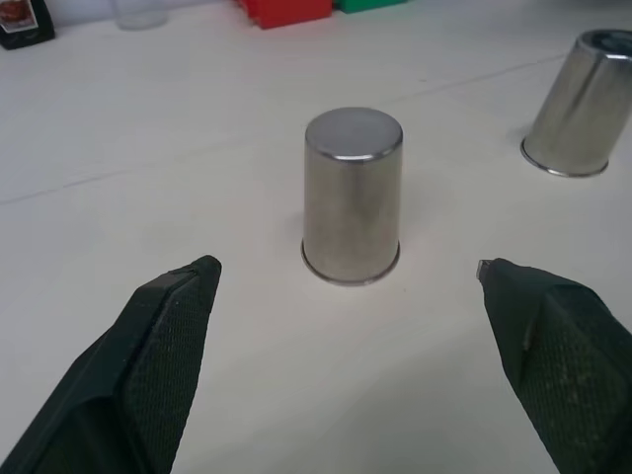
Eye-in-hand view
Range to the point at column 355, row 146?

17.7 centimetres

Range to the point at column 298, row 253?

23.6 centimetres

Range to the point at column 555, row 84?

25.4 centimetres

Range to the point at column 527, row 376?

7.7 centimetres

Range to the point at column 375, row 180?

18.2 centimetres

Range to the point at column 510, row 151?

29.7 centimetres

